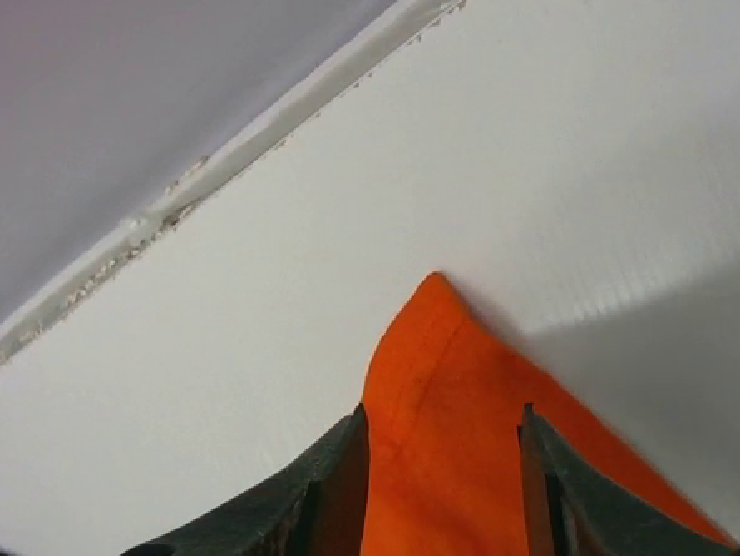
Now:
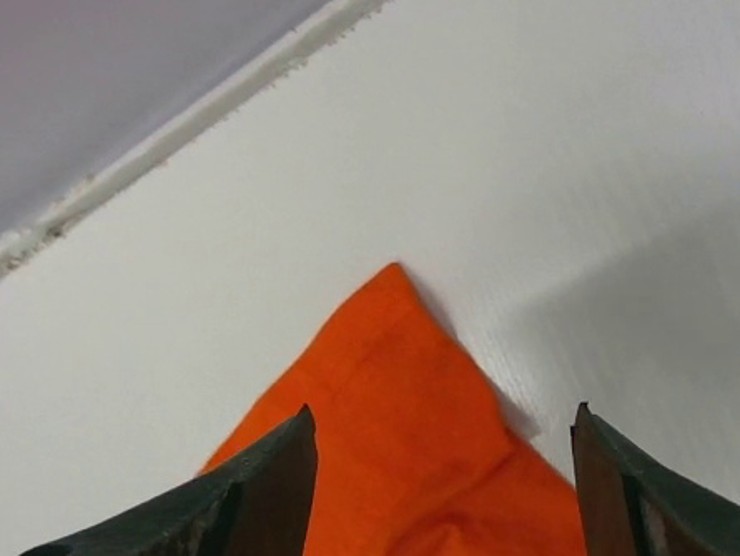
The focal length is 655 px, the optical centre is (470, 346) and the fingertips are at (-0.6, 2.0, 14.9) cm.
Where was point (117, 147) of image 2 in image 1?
[230, 125]
